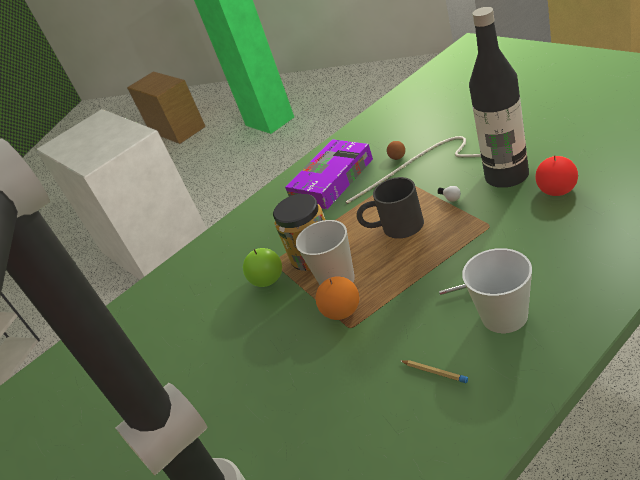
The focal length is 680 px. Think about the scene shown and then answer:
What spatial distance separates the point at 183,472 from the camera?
0.76 m

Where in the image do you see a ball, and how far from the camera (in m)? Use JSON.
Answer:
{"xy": [396, 150], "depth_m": 1.299}

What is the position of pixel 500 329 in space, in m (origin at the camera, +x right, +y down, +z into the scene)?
(0.245, 0.121, 0.915)

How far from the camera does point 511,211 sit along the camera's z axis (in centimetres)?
110.9

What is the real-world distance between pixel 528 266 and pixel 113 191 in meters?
1.90

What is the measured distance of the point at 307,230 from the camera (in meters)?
1.07

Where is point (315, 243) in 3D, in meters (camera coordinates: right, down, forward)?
(-0.007, 0.006, 1.088)

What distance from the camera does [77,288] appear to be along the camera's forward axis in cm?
62.9

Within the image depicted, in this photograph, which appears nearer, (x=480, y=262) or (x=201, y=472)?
(x=201, y=472)

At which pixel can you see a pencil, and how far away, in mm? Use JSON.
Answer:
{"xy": [436, 371], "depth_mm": 895}

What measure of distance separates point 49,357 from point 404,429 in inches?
25.74

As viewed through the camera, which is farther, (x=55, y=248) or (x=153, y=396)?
(x=153, y=396)

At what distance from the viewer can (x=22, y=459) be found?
1.00 meters

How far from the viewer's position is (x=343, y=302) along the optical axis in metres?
0.99

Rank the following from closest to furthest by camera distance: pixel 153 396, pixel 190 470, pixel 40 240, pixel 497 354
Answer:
pixel 40 240 < pixel 153 396 < pixel 190 470 < pixel 497 354

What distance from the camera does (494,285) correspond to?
951mm

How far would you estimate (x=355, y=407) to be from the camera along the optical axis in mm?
898

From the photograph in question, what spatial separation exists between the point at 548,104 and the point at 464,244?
42.3 cm

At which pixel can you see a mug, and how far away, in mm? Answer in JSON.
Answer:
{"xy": [396, 213], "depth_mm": 1103}

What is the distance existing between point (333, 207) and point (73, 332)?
2.270 feet
